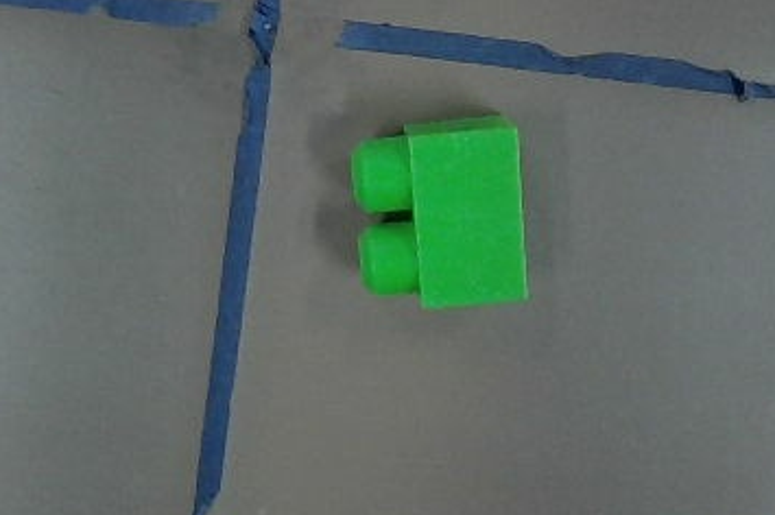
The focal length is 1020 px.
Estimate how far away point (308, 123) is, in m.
0.379
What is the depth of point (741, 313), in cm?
39.1
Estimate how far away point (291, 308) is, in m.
0.394
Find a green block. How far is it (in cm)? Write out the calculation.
Position in the image: (442, 180)
Edge pixels: (432, 124), (449, 306)
Apparent size = sqrt((449 - 432)^2 + (306 - 124)^2) = 183 px
True size ≈ 6.5 cm
Distance from the camera = focal length * true size / apparent size = 1020 * 6.5 / 183 = 36.2 cm
